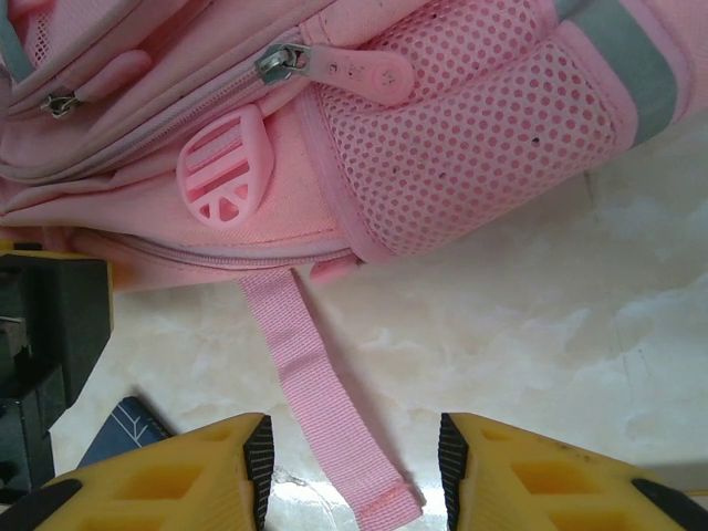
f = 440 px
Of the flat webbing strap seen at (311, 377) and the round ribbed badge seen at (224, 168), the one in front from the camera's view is the round ribbed badge.
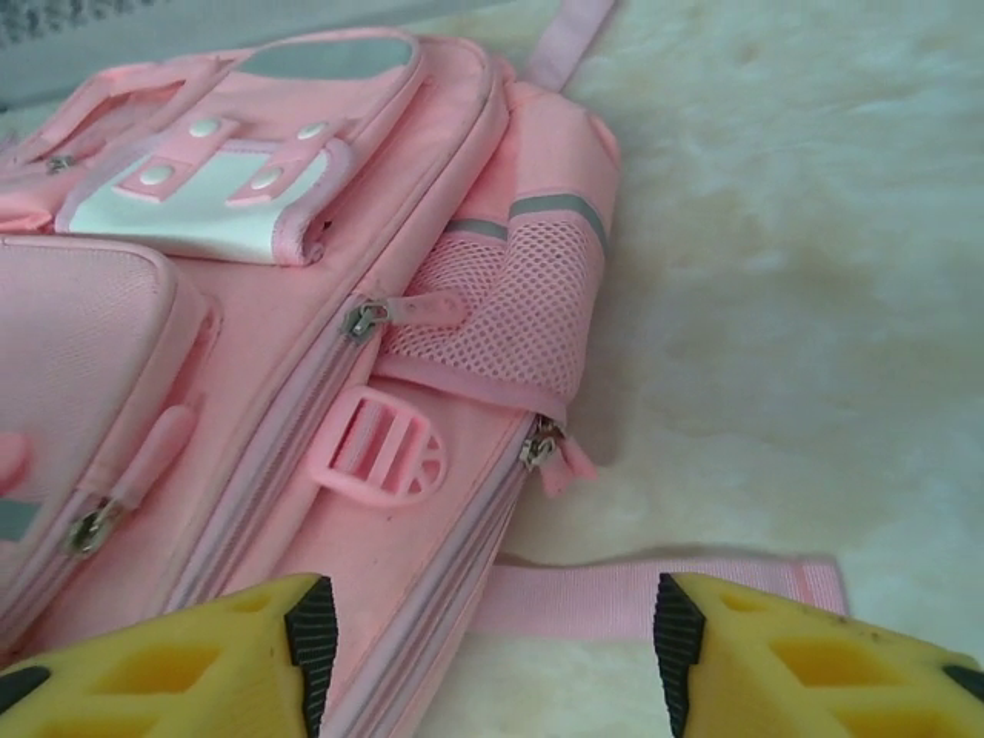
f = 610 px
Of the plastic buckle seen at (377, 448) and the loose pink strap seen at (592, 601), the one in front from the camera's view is the plastic buckle.
